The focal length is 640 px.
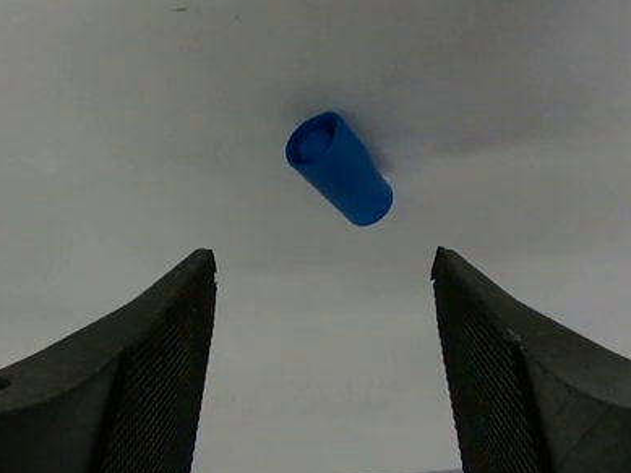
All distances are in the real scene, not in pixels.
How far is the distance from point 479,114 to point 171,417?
0.103 meters

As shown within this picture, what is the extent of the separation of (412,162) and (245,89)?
52 millimetres

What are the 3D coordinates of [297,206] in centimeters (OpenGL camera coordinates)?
(-0.5, 0.9, -18.6)

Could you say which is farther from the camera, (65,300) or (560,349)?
(65,300)

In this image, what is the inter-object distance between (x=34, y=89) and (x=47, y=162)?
0.98 inches

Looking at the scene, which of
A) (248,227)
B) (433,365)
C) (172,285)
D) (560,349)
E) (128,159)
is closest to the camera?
(560,349)

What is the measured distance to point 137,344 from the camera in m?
0.096

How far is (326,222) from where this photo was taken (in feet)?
0.635

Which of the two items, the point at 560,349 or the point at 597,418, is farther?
the point at 560,349

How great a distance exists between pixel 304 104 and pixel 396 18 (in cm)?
3.2

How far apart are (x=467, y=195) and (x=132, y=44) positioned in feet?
0.341

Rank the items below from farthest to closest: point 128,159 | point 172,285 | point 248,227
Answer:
point 248,227 > point 128,159 > point 172,285

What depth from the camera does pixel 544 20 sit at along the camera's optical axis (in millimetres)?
138

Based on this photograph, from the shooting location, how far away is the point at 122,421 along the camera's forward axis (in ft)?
0.286

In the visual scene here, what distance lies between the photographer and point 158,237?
7.58 inches

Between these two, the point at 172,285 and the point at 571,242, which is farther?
the point at 571,242

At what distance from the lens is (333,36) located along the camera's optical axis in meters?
0.137

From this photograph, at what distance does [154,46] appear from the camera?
13.6 centimetres

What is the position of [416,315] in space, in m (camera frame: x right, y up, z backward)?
(0.039, -0.030, -0.247)

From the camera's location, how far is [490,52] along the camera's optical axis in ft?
0.472

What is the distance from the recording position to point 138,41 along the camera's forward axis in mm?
135

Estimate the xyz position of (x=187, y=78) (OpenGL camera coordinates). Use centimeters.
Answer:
(-2.9, 3.6, -14.4)
